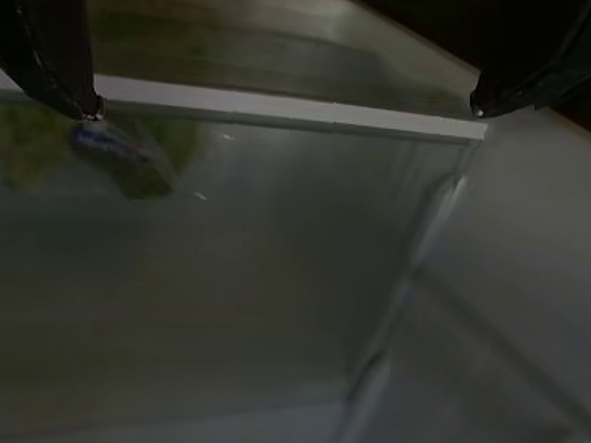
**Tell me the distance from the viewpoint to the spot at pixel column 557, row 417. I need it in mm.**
383 mm

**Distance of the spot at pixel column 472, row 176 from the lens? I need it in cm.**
44.4 cm

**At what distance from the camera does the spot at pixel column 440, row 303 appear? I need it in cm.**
46.4 cm

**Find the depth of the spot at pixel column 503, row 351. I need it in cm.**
41.7 cm

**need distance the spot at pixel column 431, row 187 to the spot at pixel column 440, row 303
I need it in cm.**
8.4 cm

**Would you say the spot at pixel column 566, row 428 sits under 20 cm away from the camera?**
no

